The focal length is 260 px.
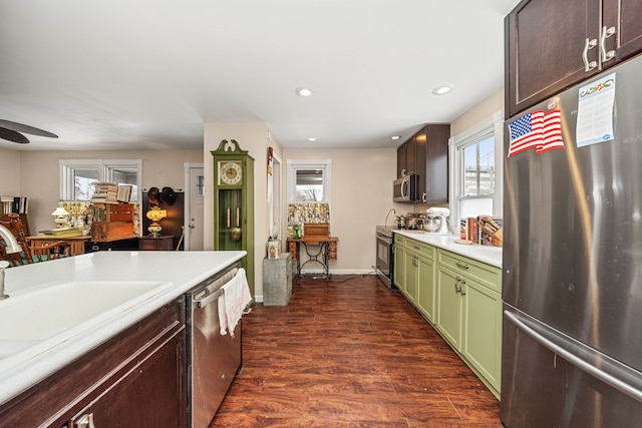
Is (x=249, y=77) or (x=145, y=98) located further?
(x=145, y=98)

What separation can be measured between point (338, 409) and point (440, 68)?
8.55ft

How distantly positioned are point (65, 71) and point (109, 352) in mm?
2659

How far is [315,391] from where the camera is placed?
1.68 m

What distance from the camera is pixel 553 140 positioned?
111cm

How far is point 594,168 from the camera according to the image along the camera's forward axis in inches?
37.4

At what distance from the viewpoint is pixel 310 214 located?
15.6 ft

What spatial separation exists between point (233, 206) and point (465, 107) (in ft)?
9.93

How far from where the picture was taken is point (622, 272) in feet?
2.83

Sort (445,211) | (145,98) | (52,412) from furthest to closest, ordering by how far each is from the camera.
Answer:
(445,211), (145,98), (52,412)

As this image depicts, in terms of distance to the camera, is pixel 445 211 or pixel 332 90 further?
pixel 445 211

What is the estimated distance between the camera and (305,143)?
4398 mm

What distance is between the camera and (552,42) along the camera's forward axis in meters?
1.17

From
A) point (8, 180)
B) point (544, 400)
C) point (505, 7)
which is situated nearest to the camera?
point (544, 400)

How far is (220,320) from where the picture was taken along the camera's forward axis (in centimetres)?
138

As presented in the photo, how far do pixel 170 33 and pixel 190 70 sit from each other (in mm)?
461

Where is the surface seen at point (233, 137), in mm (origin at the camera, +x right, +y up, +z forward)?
(-1170, 1017, 3408)

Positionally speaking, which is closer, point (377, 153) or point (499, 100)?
point (499, 100)

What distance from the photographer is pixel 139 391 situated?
2.81 ft

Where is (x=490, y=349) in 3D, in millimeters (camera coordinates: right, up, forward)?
(1087, -871, 1644)

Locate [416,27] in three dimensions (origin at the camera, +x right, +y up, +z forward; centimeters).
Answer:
(62, 121, 166)

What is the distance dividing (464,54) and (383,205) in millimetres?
3014

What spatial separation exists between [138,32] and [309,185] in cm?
334
